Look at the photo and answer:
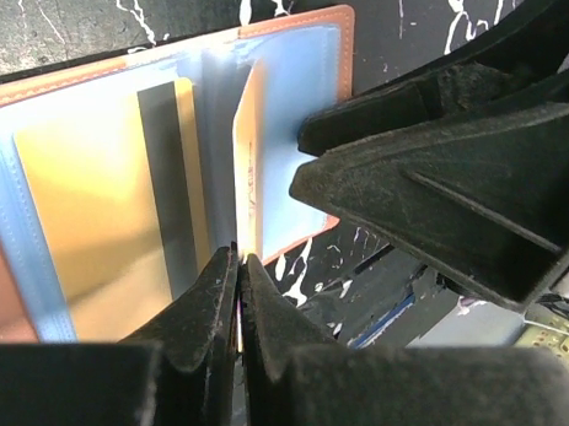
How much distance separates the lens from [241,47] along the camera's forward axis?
159 millimetres

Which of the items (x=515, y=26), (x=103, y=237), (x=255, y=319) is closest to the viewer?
(x=255, y=319)

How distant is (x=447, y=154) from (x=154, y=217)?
0.095 metres

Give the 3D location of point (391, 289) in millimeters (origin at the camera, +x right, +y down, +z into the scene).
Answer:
(73, 53, 343)

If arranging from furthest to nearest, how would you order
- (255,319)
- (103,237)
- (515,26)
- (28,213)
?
(515,26) > (103,237) > (28,213) > (255,319)

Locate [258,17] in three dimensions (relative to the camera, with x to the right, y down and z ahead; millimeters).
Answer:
(-9, -67, 163)

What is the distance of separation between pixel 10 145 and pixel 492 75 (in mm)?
158

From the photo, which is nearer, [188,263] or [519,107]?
[519,107]

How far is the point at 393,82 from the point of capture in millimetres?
182

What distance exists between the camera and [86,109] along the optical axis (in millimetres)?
128

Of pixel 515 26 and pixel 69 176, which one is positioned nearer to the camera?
pixel 69 176

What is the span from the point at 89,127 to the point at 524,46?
14.6 centimetres

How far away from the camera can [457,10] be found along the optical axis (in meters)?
0.254

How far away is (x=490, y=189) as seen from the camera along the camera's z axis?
0.484 ft

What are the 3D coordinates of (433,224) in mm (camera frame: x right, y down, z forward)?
(47, 3, 156)

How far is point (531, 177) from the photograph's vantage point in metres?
0.144

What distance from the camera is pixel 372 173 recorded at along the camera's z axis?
151 millimetres

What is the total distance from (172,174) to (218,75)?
0.036 metres

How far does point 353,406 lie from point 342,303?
10.69 inches

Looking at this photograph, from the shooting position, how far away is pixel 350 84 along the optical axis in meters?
0.213

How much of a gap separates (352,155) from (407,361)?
118 millimetres

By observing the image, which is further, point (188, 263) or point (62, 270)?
point (188, 263)

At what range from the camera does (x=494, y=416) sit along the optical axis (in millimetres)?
33
